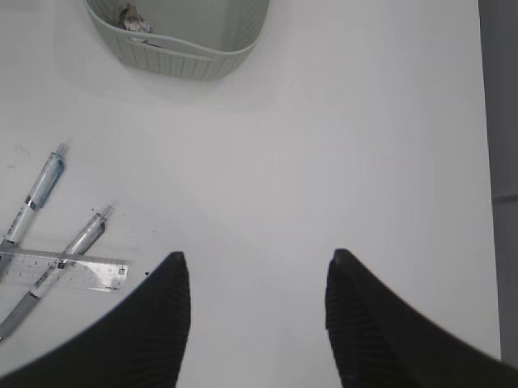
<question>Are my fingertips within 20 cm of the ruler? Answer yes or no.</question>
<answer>No.</answer>
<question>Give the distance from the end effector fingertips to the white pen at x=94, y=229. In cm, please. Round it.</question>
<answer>28</answer>
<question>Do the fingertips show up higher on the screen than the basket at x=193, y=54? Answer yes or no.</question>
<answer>No.</answer>
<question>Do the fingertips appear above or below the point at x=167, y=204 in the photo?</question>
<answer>Below.</answer>
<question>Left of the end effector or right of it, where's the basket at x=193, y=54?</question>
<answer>left</answer>
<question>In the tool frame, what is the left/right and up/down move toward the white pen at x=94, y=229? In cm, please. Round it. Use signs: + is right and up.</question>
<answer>(-14, -12)</answer>
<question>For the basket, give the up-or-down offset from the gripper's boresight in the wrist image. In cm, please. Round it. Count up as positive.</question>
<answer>3</answer>
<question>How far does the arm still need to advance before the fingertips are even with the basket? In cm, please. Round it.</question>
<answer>25</answer>
